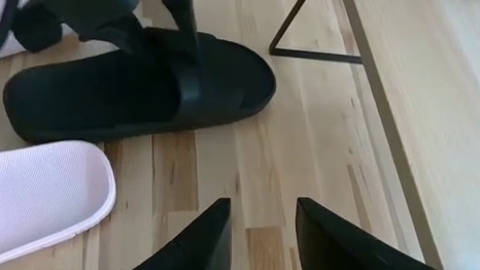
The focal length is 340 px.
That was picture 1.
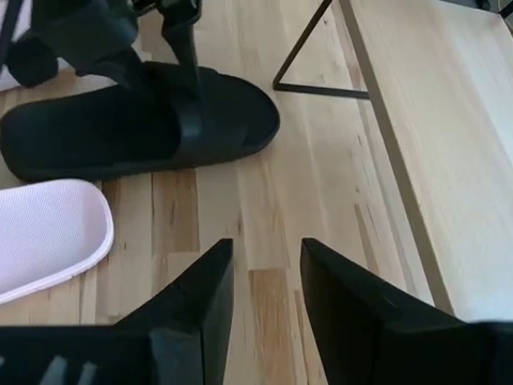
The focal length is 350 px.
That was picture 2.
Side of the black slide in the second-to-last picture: left.
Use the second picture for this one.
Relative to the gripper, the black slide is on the left.
